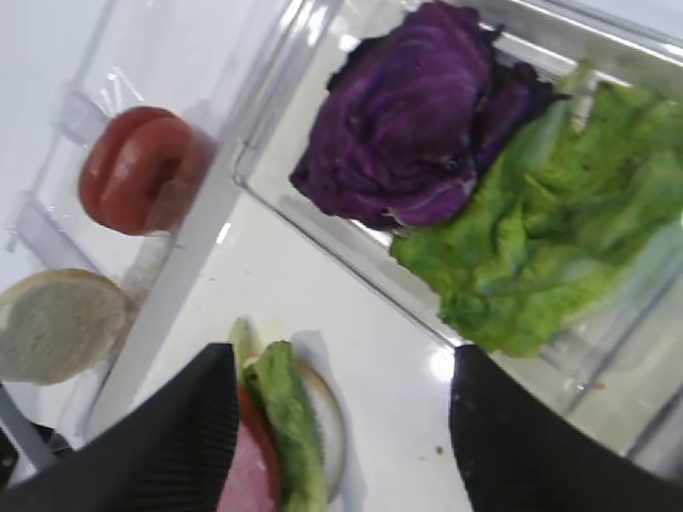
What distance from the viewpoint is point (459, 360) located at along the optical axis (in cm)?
10.8

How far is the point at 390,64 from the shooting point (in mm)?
237

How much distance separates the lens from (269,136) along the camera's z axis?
0.322m

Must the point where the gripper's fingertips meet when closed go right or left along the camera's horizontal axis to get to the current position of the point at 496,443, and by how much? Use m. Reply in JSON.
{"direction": "right", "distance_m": 0.025}

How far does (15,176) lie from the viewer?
0.466 m

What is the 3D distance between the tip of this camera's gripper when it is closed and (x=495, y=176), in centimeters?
13.7

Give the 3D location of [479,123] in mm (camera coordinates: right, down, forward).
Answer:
(57, -49, 222)

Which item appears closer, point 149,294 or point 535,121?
point 535,121

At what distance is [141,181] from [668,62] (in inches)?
10.76

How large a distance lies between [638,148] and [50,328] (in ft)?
1.122

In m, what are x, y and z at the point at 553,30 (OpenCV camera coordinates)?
(0.091, -0.091, 0.228)

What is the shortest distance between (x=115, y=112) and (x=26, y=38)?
15.5 centimetres

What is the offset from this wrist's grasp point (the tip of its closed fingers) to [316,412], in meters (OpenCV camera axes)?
(-0.015, 0.058, 0.157)

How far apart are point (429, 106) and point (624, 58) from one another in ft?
0.258

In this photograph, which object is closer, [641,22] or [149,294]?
[641,22]

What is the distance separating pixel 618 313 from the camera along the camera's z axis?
0.221m

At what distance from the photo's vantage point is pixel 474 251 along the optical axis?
227mm

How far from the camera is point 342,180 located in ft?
0.826

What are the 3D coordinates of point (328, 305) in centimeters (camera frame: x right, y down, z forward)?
(-0.9, 3.7, 29.4)

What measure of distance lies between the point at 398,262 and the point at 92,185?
18.6 centimetres

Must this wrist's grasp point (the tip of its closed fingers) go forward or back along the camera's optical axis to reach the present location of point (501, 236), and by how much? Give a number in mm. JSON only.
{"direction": "forward", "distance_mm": 104}

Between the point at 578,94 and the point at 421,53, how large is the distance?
0.225 ft

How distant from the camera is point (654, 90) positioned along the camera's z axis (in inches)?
8.34

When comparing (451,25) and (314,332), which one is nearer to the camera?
(451,25)

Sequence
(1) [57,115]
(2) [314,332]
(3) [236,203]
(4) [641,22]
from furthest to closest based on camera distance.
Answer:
1. (1) [57,115]
2. (3) [236,203]
3. (2) [314,332]
4. (4) [641,22]

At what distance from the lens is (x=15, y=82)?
0.475 metres

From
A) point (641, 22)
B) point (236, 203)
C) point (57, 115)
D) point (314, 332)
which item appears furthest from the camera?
point (57, 115)
